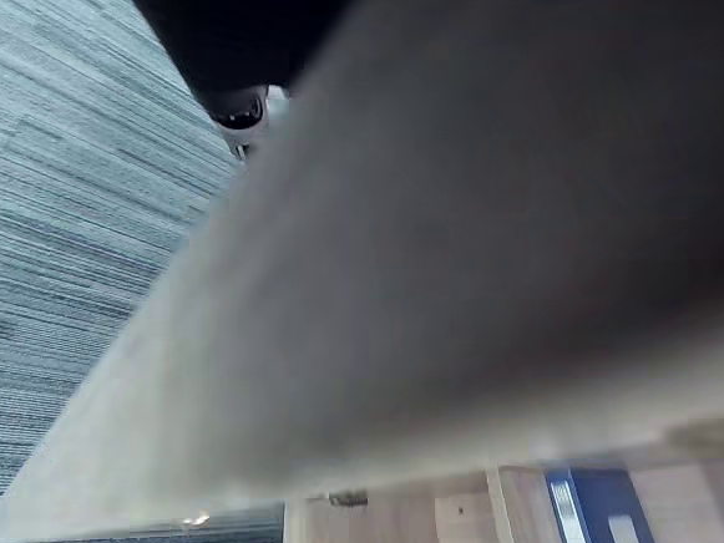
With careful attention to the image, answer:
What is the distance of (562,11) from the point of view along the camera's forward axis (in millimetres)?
53

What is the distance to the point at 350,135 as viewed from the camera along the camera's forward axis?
2.91 inches

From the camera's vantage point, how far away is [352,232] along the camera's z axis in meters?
0.071

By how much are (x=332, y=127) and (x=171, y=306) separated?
0.068 metres

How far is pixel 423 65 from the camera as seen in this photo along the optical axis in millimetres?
65

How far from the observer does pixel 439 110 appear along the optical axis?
0.064m

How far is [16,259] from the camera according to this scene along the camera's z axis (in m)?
0.646

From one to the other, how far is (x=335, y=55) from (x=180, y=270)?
0.069m

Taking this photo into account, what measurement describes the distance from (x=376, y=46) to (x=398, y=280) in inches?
1.67

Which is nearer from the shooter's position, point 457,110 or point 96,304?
point 457,110

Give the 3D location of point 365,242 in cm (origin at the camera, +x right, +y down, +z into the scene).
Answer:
(0.1, -0.5, 6.8)

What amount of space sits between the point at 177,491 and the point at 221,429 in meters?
0.024

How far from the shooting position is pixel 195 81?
69 mm

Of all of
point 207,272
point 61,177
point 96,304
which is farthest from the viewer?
point 61,177

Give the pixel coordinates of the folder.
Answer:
(600, 529)

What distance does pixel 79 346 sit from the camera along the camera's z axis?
0.636 m

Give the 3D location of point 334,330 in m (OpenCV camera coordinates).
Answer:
(-0.005, 0.011, 0.071)

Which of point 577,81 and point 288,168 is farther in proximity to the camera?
point 288,168
